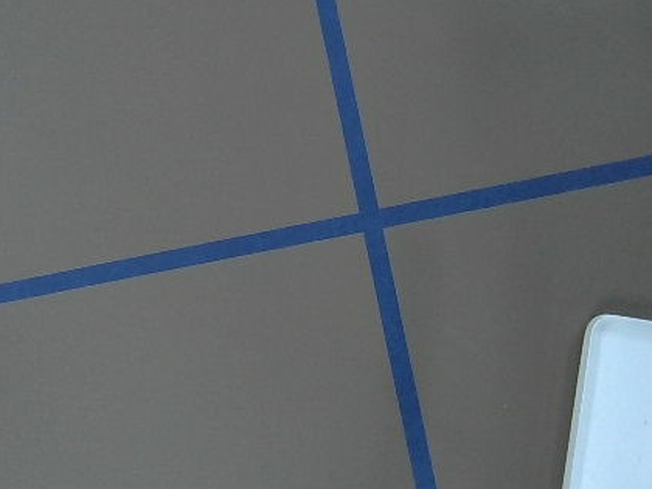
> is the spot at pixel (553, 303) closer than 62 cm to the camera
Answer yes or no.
yes
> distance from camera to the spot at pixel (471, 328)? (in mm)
371 mm
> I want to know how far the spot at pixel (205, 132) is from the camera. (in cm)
36.9 cm
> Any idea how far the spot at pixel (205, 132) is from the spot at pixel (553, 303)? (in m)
0.195 m
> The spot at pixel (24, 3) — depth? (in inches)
14.5 in
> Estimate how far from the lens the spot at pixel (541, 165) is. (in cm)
37.3 cm
